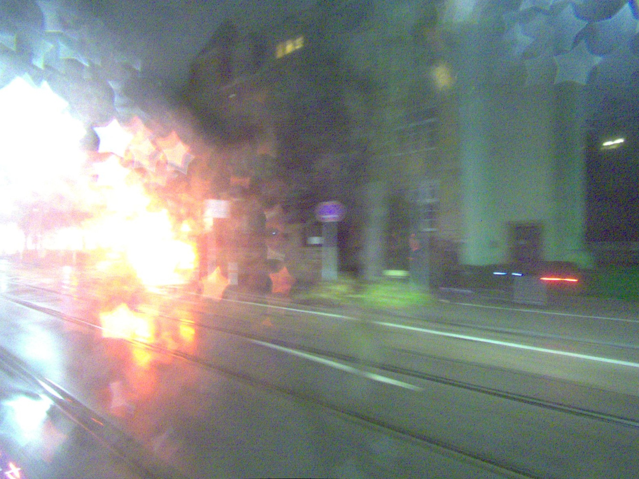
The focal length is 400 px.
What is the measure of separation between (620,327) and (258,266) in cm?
1443

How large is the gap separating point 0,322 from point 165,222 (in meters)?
68.3

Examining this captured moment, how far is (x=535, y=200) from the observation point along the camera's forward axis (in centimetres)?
2277

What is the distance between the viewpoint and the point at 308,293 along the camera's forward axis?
44.9 feet

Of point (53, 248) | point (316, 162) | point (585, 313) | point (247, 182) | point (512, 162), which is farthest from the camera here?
point (53, 248)

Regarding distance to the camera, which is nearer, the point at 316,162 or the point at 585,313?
the point at 585,313

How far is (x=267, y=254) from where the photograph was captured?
19.1 metres

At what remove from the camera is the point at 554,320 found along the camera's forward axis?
898 centimetres

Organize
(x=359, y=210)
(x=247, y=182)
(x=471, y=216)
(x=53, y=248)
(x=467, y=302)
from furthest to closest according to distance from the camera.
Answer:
(x=53, y=248)
(x=247, y=182)
(x=471, y=216)
(x=359, y=210)
(x=467, y=302)

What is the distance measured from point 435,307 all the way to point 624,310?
4006 mm

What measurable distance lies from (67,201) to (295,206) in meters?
44.2

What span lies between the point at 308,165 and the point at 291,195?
1415 millimetres

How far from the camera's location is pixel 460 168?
19.6 meters

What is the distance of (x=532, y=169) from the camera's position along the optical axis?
2288 cm

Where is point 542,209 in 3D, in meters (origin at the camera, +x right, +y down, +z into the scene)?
(12.15, -1.61, 22.53)

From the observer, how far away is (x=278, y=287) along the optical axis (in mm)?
15879

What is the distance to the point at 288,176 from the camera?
51.4ft

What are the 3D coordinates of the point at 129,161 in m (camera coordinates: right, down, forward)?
(-18.53, -7.41, 37.78)

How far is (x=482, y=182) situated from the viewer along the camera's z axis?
72.3 feet

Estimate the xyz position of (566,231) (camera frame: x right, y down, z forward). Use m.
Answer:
(14.34, -0.46, 24.09)

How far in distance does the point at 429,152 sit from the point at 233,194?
13366mm

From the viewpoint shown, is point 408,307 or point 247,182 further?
point 247,182

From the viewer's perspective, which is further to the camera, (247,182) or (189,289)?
(247,182)
